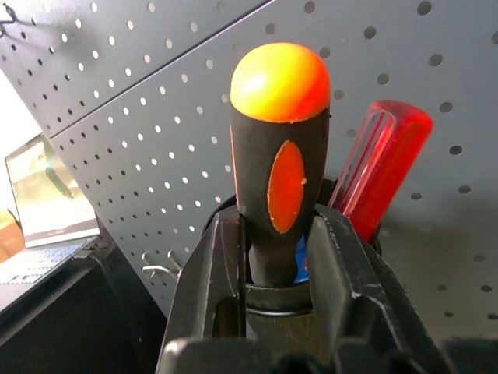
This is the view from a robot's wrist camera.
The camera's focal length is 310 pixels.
- will need to grip the orange-and-black handle, how wide is it
- 24 mm.
- Range to the screwdriver at pixel (394, 132)?
Options: 101 mm | 26 mm | 52 mm | 199 mm
- 101 mm
- the depth at the orange-and-black handle?
Options: 66 mm | 38 mm | 112 mm | 191 mm
- 66 mm
